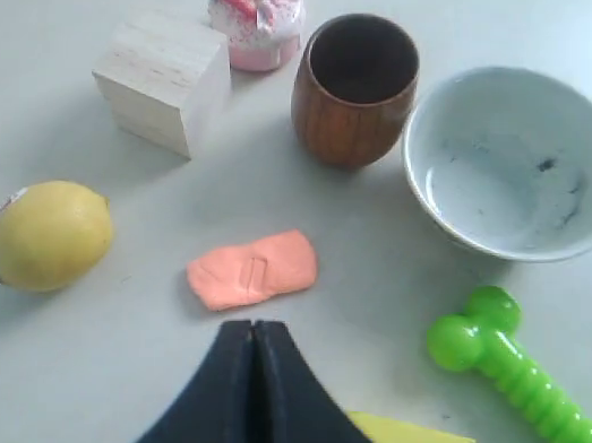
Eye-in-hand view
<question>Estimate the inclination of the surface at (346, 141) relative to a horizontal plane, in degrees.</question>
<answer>84</answer>
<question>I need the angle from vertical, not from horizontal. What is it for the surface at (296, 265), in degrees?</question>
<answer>84</answer>
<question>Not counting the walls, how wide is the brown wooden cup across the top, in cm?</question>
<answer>6</answer>
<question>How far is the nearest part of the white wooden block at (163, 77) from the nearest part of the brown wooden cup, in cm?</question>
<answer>5</answer>
